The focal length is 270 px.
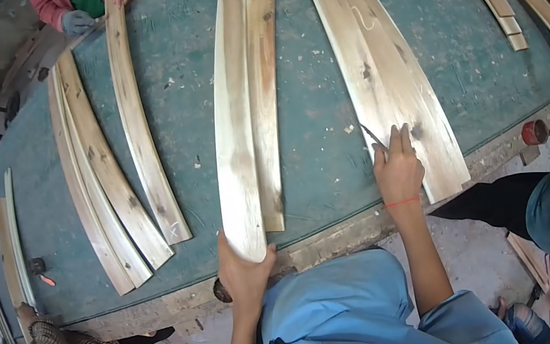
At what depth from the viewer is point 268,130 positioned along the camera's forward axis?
524 millimetres

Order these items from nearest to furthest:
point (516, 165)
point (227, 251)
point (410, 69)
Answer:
point (227, 251) < point (410, 69) < point (516, 165)

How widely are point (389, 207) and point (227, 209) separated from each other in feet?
0.88

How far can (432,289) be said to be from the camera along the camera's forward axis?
341 millimetres

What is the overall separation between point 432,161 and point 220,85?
436 mm

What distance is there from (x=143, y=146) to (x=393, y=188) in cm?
51.1

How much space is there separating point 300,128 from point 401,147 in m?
0.22

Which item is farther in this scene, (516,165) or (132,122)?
(516,165)

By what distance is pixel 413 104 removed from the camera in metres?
0.46

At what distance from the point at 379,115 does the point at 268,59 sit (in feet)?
0.83

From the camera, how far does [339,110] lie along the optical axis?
538mm

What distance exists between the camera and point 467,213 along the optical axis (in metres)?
0.84

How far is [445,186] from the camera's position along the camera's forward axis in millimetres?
430

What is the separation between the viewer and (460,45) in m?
0.50

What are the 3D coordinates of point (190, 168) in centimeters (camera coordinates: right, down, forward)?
(-19.0, -0.9, 58.1)

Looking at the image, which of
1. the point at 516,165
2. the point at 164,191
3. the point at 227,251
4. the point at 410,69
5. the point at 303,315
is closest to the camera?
the point at 303,315

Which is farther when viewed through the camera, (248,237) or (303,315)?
(248,237)

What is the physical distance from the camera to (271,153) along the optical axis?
1.706 ft

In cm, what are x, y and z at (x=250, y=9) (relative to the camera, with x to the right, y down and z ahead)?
(-7.3, -38.1, 55.6)

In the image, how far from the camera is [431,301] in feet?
1.11

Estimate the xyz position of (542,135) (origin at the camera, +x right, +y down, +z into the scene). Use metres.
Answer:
(0.672, -0.098, 0.428)

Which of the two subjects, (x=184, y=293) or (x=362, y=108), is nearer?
(x=362, y=108)

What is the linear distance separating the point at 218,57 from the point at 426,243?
52.5cm
